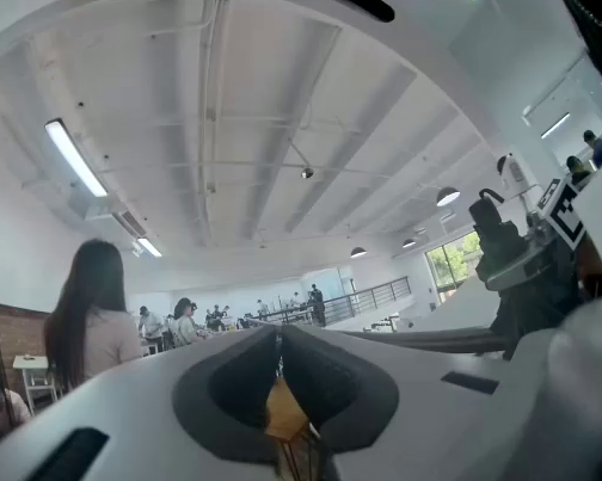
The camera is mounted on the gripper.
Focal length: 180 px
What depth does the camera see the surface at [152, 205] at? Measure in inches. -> Around 108.0 in.
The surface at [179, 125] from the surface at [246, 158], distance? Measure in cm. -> Around 115.9 cm.
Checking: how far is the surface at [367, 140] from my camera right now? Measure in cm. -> Around 290.5 cm.
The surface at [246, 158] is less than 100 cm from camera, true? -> Nope.
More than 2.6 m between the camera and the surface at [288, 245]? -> Yep.
